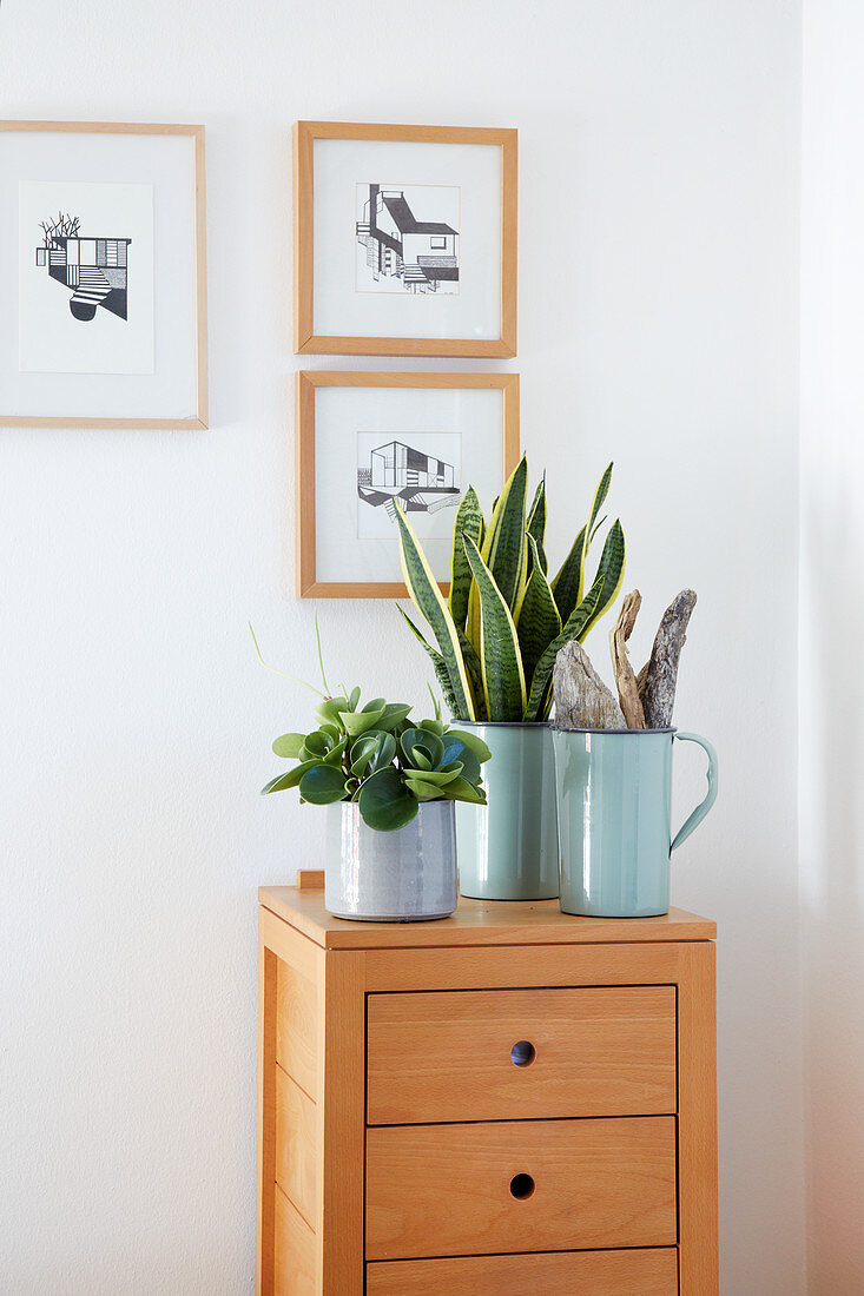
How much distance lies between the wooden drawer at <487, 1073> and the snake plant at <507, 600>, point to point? 0.52 m
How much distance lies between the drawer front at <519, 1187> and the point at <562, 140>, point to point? 1.19 m
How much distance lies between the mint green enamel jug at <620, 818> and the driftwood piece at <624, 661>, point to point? 0.16 m
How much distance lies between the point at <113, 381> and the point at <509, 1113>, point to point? 0.93 m
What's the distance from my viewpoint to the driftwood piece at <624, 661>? 1.87 m
